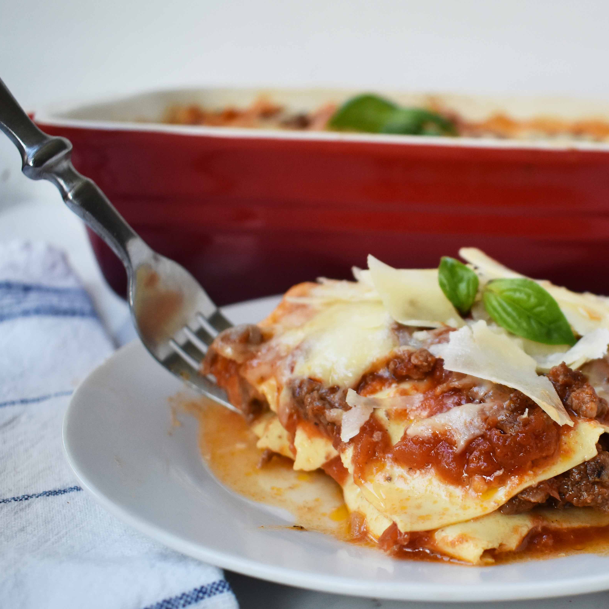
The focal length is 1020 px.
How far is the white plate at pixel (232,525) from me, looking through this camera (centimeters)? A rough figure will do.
Approximately 27 centimeters

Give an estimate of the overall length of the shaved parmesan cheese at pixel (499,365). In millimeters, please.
Approximately 42 millimeters

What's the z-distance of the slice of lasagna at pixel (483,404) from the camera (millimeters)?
Approximately 283 millimeters

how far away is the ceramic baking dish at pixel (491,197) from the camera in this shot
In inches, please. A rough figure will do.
Approximately 16 inches

